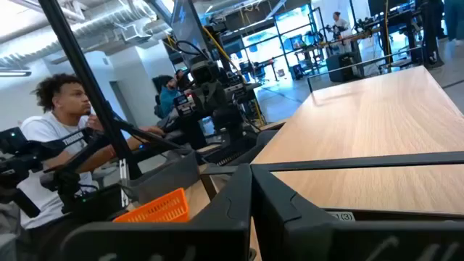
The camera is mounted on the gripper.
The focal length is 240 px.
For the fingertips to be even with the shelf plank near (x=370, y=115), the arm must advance 21 centimeters.
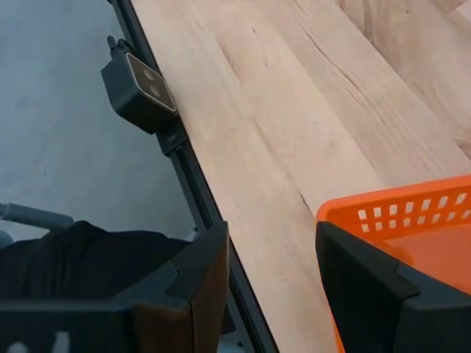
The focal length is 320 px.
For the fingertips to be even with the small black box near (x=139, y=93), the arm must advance 13 centimeters.
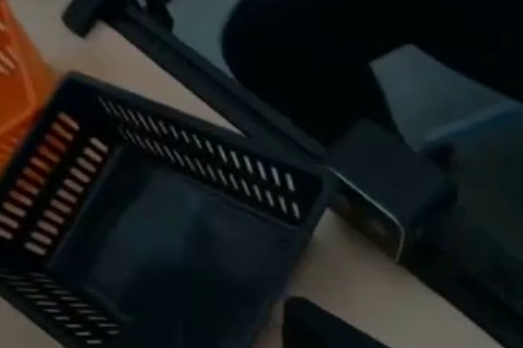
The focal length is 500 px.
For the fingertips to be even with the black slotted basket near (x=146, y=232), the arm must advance 16 centimeters.
